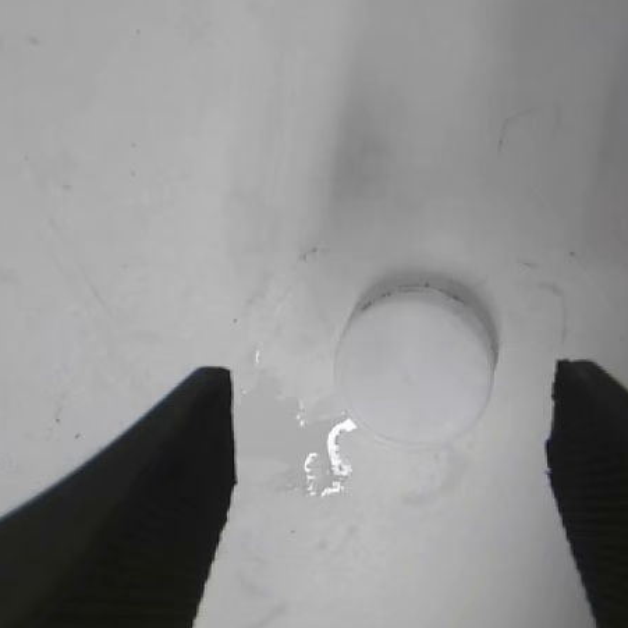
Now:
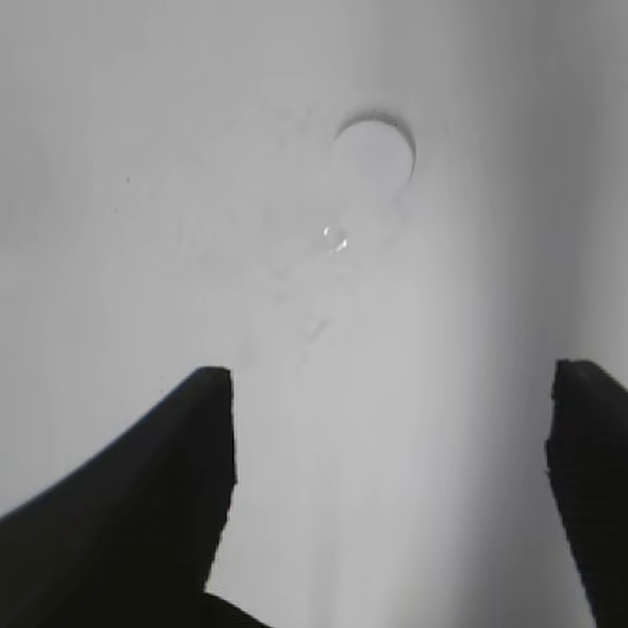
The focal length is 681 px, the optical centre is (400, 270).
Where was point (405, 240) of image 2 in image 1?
[436, 516]
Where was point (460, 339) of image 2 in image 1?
out of view
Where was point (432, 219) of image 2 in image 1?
[491, 493]
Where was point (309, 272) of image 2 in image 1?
[258, 532]
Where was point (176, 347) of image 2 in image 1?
hidden
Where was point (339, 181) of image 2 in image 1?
[333, 397]
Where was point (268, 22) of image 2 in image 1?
[244, 94]
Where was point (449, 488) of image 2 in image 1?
out of view
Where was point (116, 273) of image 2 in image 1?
out of view
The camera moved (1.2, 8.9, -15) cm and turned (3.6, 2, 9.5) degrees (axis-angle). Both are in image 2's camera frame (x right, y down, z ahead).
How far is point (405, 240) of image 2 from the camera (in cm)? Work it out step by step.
In image 1: (436, 516)
Lens distortion: small
Without the rotation = (436, 516) rotated by (-3.6, -2, -9.5) degrees = (457, 557)
Shift in y = 557 − 240 = 317 px
Pixels from centre = 557 − 270 = 287 px
Depth = (focal length × move down − pixels from centre × move ahead) / shift = (681 × 8.9 − 287 × (-15)) / 317 = (6060.9 − (-4305)) / 317 = 10365.9 / 317 = 32.7 cm
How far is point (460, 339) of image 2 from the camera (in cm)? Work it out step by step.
In image 1: out of view, so can't triangulate
Depth by eye ≈ 33.0 cm
